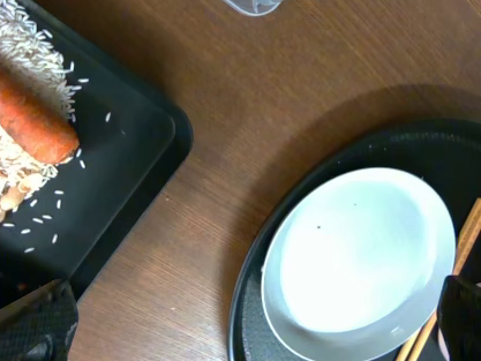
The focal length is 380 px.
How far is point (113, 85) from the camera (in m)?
0.263
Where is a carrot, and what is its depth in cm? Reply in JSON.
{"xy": [40, 130], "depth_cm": 22.7}
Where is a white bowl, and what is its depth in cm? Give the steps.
Pixel: (360, 258)
Opposite edges: (282, 342), (434, 190)
Size in the image = sqrt((434 - 282)^2 + (342 - 190)^2) = 215 px
Actual size: about 19.0 cm
Depth = focal length * actual size / size in the image = 380 * 19.0 / 215 = 33.6 cm
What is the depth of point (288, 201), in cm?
30.7
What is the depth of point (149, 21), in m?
0.263
